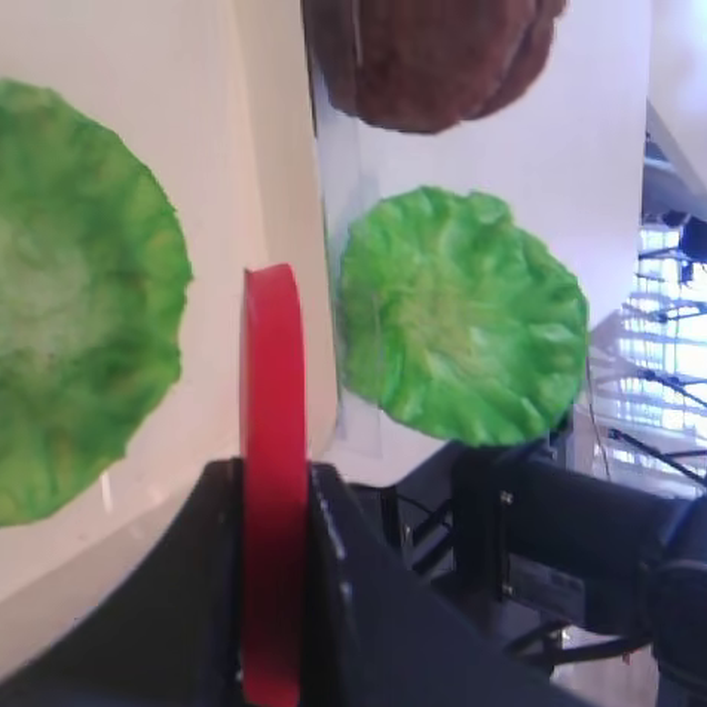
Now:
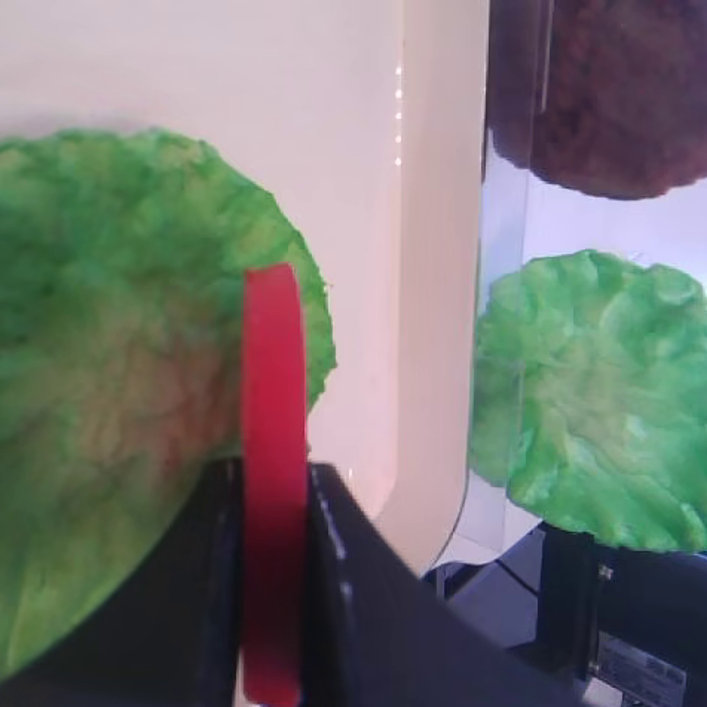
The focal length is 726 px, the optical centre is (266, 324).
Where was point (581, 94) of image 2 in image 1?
[385, 52]
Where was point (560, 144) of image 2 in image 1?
[376, 96]
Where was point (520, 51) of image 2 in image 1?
[336, 23]
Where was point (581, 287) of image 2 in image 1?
[421, 219]
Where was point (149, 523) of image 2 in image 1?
[42, 408]
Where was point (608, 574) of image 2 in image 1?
[508, 498]
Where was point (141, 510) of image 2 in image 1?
[34, 396]
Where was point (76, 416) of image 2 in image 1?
out of view
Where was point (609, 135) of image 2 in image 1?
[409, 83]
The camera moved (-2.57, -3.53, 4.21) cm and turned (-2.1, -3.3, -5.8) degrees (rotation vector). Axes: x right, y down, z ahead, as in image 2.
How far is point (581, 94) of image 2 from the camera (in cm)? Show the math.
Match in image 1: (385, 52)
Lens distortion: small
Without the rotation = (385, 52) rotated by (2.1, 3.3, 5.8) degrees = (460, 34)
Parallax in x = 460 − 581 = -121 px
Pixels from centre = 460 − 266 = 194 px
Depth = (focal length × move right − pixels from centre × move ahead) / parallax = (726 × (-2.57) − 194 × 4.21) / (-121) = (-1865.82 − 816.74) / (-121) = -2682.56 / (-121) = 22.2 cm
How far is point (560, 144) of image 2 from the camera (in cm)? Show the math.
Match in image 1: (376, 96)
Lens distortion: small
Without the rotation = (376, 96) rotated by (2.1, 3.3, 5.8) degrees = (445, 78)
Parallax in x = 445 − 560 = -115 px
Pixels from centre = 445 − 266 = 179 px
Depth = (focal length × move right − pixels from centre × move ahead) / parallax = (726 × (-2.57) − 179 × 4.21) / (-115) = (-1865.82 − 753.59) / (-115) = -2619.41 / (-115) = 22.8 cm
